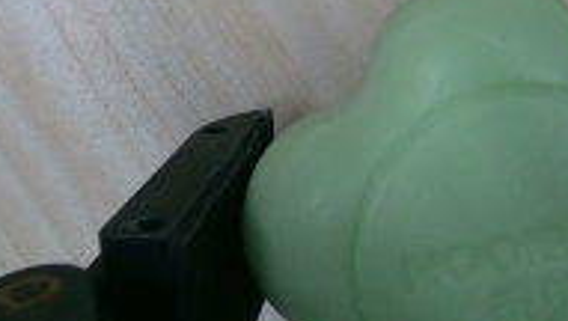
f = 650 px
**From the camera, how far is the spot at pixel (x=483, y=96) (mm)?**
65 mm from the camera.

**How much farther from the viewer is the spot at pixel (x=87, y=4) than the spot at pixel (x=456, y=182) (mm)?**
Depth difference is 45 mm.

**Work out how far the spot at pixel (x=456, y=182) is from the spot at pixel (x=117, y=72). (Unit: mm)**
roughly 66 mm

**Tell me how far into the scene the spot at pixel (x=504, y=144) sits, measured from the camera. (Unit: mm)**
It's roughly 64 mm from the lens.

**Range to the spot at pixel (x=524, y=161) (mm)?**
Maybe 64 mm.

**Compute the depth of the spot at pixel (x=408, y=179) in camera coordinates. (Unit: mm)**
Close to 68 mm.

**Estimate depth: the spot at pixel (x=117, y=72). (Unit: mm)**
Looks like 112 mm.

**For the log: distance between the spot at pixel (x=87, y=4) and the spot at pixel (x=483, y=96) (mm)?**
I get 72 mm.

